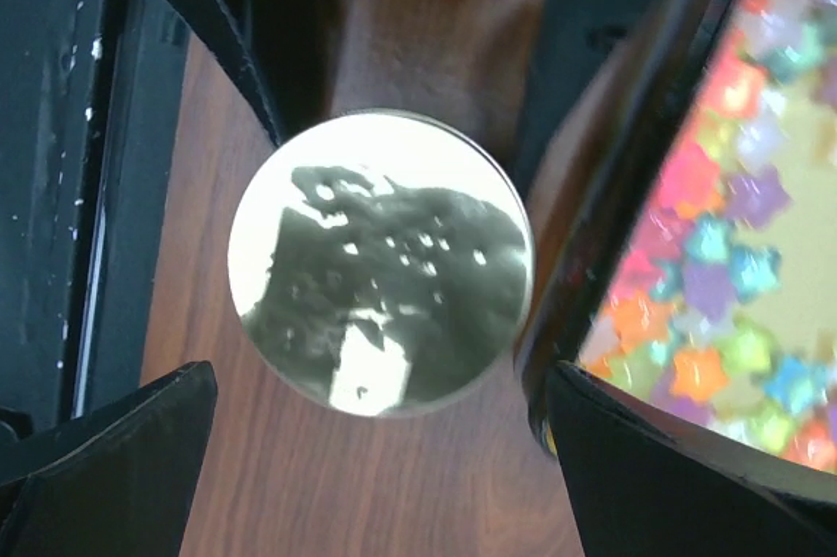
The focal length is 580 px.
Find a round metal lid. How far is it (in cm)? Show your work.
Position in the image: (381, 244)
Opposite edges: (273, 154), (488, 369)
Apparent size = √((488 - 273)² + (369 - 154)²) = 304 px
Real size ≈ 8.0 cm
Depth = focal length × real size / apparent size = 580 × 8.0 / 304 = 15.3 cm
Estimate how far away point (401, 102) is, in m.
0.207
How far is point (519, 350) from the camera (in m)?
0.226
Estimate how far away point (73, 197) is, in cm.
22.8
